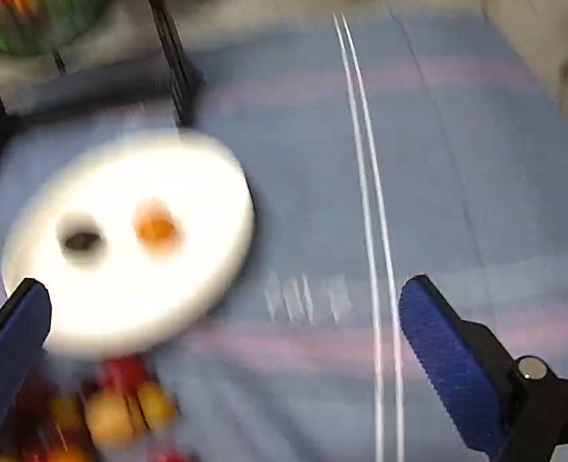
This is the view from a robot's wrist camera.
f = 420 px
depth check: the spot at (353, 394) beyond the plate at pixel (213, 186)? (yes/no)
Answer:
no
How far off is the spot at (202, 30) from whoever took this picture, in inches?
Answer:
Looks like 43.8 in.
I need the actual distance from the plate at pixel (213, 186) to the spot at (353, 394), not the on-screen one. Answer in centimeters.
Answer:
About 23.7 cm, straight-line.
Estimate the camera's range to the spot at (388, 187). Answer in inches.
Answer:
It's about 14.5 in away.
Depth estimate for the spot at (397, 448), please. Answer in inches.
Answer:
Roughly 9.1 in.
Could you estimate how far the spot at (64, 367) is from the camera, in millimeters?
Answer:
Roughly 308 mm from the viewpoint.
